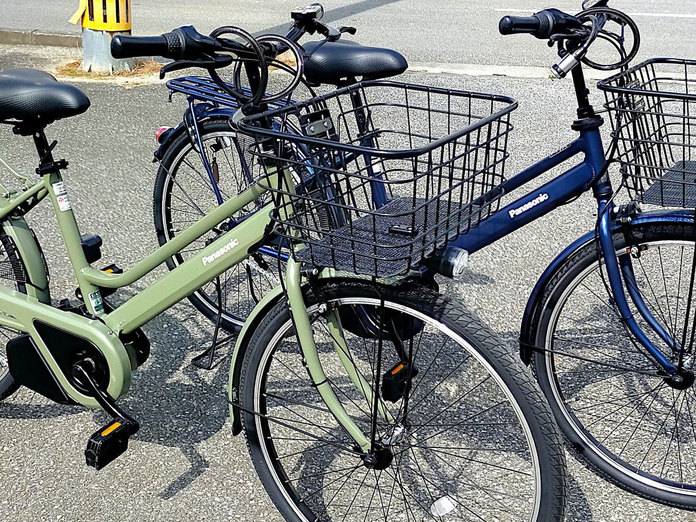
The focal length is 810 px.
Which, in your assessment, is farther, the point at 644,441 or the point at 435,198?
the point at 644,441

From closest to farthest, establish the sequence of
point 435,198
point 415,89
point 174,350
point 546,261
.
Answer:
point 435,198, point 415,89, point 174,350, point 546,261

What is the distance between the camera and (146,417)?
3.05 metres

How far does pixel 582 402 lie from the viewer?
3.15m

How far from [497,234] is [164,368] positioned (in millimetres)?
1566

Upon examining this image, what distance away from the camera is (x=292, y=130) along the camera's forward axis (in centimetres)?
290

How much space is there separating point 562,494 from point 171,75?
241 inches

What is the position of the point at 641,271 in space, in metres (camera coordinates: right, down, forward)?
(1.41, 0.05, 3.96)

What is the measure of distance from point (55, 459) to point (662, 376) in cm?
207

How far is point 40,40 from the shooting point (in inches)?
345

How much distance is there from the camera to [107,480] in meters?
2.74

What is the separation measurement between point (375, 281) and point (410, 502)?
0.93 m

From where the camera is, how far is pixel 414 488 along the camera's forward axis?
270cm

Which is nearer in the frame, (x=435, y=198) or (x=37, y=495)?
(x=435, y=198)

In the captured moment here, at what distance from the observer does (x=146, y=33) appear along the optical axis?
9.32m

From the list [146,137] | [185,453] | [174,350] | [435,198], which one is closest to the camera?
[435,198]

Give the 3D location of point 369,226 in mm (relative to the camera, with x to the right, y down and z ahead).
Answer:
(55, -91, 2148)

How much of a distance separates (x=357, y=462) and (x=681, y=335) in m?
1.42

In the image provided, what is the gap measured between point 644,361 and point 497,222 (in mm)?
1232

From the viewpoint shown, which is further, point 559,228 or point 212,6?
point 212,6

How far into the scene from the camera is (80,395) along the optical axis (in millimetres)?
2637

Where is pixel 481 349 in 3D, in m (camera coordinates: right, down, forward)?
(0.33, 0.22, 2.05)

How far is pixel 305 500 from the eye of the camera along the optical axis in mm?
2520
